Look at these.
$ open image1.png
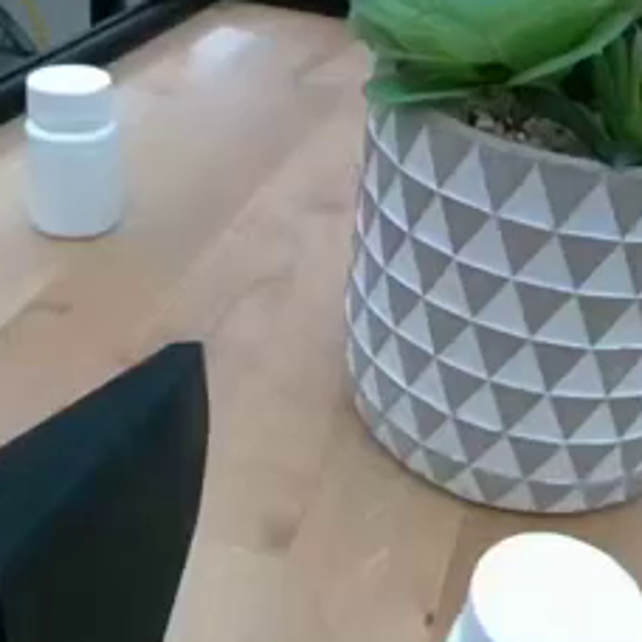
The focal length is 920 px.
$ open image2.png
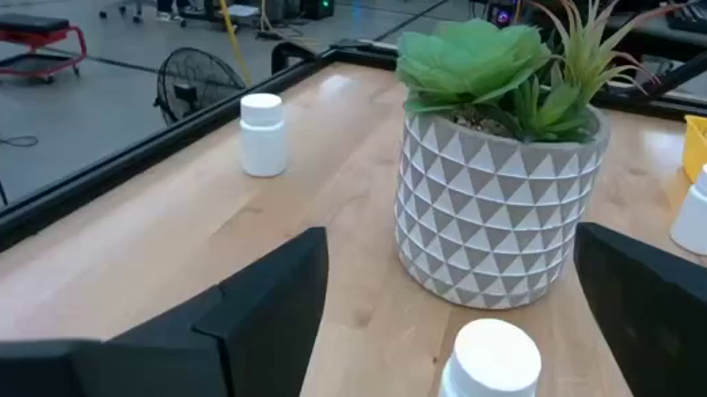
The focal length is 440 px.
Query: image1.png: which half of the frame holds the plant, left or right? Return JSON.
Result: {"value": "right"}
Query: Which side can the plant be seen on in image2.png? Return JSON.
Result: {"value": "right"}
